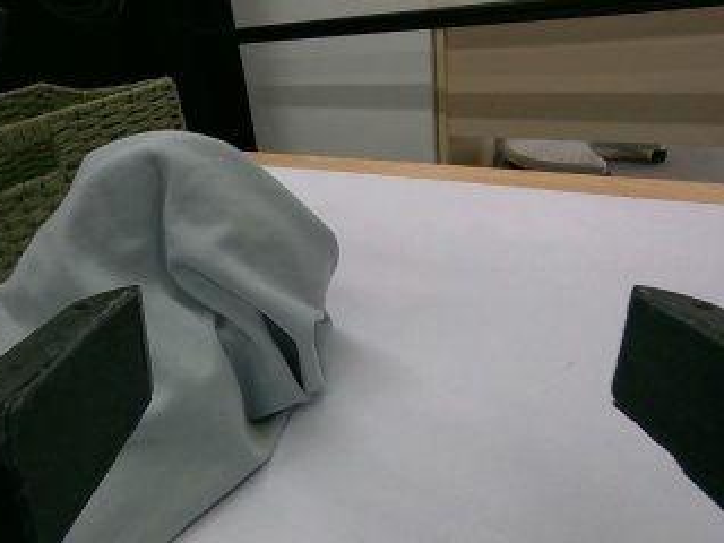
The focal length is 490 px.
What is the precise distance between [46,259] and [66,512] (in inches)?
6.76

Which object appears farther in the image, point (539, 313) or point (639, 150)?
point (639, 150)

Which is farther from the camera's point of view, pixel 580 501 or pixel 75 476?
pixel 580 501

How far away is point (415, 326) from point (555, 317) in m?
0.081

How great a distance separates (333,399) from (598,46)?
1.347m

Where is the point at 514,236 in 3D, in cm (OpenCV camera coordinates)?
(11.5, -2.6, 37.8)

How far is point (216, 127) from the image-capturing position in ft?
5.503

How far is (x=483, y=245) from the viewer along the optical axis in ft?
1.222

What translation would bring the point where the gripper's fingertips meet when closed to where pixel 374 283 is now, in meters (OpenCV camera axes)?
(0.005, 0.000, 0.229)

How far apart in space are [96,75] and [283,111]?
620mm

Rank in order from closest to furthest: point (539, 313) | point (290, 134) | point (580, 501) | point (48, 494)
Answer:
point (48, 494), point (580, 501), point (539, 313), point (290, 134)

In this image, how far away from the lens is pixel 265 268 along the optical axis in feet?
0.740

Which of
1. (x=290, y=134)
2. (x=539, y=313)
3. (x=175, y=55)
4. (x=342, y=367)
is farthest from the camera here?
(x=290, y=134)

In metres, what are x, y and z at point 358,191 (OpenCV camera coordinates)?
(-0.004, -0.079, 0.487)

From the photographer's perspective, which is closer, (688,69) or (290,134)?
(688,69)

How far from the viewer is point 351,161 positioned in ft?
1.992

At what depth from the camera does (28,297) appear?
203 millimetres

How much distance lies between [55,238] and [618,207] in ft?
1.267

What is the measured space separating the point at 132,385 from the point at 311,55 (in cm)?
171.7

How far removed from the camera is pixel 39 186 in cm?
40.1

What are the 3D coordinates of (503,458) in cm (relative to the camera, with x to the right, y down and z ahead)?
(6.1, 8.0, 21.4)

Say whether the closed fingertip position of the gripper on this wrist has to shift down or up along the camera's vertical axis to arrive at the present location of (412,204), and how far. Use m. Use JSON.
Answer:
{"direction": "up", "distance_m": 0.069}

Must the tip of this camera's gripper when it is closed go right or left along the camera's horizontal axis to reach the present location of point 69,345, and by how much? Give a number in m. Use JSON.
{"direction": "left", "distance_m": 0.045}

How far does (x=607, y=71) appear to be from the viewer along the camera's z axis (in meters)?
1.288

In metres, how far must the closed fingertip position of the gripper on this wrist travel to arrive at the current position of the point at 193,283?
0.124

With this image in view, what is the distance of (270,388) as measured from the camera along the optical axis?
0.759 ft

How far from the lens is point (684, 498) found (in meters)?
0.192
